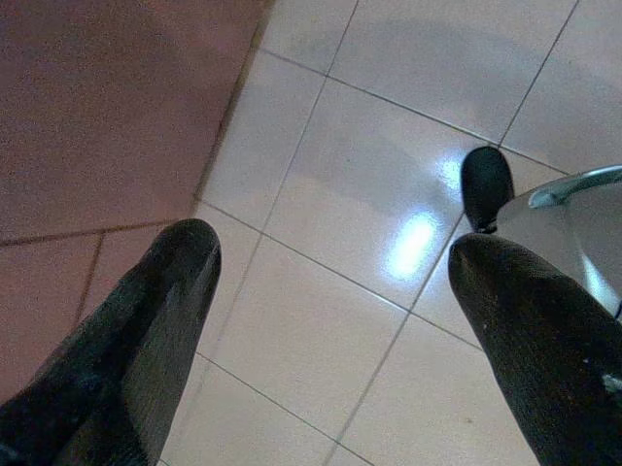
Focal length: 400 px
### depth from camera for the point at 341,119
[centimeters] Format: JSON
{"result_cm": 64.5}

### Is the point at 216,134 nearer to the point the photo was taken from than the point at 240,341? Format: JSON
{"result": true}

### What depth would a depth sensor at the camera report for the floor tiles at 389,87 (centimeters)? Format: JSON
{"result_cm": 61.4}

